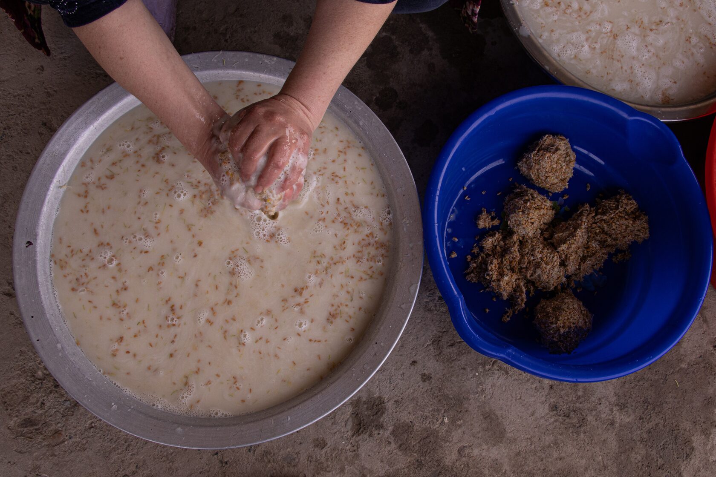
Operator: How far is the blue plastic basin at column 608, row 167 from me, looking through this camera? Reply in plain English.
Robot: The depth of the blue plastic basin at column 608, row 167 is 83.0 centimetres.
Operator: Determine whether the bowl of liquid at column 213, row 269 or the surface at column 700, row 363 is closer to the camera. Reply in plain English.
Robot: Between the bowl of liquid at column 213, row 269 and the surface at column 700, row 363, the one more in the foreground is the bowl of liquid at column 213, row 269.
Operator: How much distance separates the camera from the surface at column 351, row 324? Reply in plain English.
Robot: The surface at column 351, row 324 appears at a camera distance of 75.9 centimetres.
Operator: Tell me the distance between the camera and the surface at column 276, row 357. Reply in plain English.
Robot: Measured from the camera, the surface at column 276, row 357 is 74.4 centimetres away.
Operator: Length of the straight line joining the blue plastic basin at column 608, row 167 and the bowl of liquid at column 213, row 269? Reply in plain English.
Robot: Measured in 3D, the distance from the blue plastic basin at column 608, row 167 to the bowl of liquid at column 213, row 269 is 62.7 centimetres.
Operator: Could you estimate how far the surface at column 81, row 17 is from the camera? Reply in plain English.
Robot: In camera coordinates, the surface at column 81, row 17 has a depth of 50.5 centimetres.
